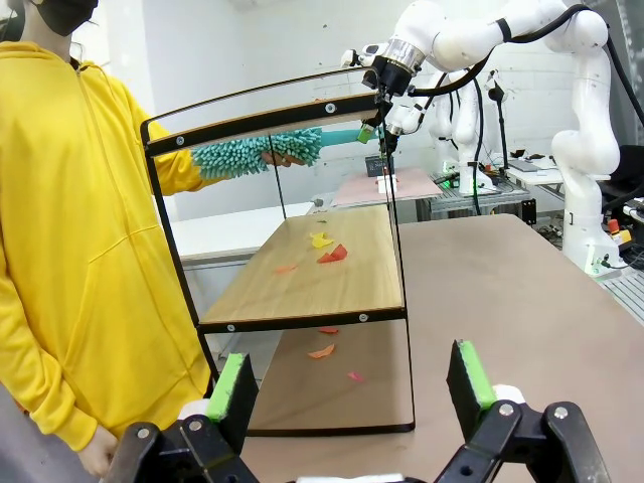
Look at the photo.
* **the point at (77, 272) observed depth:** 16.7 in
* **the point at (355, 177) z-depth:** 102.7 in
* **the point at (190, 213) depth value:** 81.4 in
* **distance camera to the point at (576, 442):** 2.7 in
